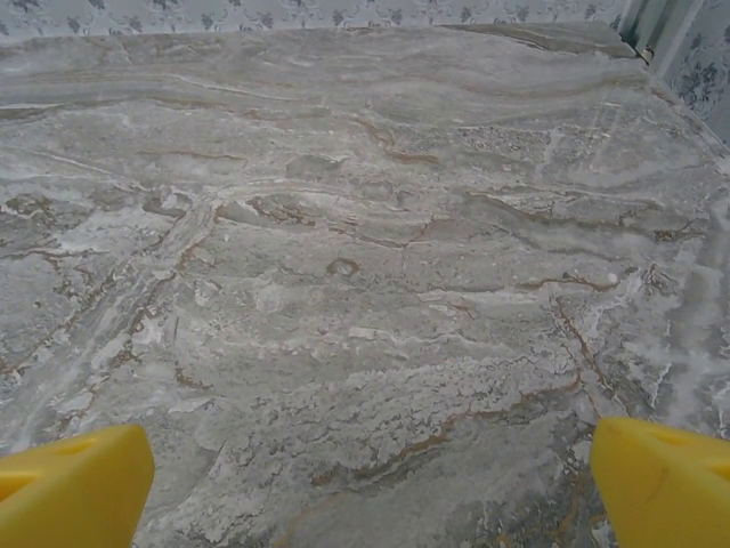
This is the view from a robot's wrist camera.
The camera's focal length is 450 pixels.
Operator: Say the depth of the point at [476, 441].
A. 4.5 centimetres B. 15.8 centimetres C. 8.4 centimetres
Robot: B. 15.8 centimetres
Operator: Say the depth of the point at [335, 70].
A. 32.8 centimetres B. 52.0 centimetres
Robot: A. 32.8 centimetres
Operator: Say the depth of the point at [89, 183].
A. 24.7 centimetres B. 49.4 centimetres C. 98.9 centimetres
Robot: A. 24.7 centimetres
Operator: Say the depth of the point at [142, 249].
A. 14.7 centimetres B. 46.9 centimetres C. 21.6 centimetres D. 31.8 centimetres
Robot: C. 21.6 centimetres
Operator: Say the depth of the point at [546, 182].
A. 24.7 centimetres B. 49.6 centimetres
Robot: A. 24.7 centimetres
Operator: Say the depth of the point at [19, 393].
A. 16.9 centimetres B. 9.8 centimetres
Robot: A. 16.9 centimetres
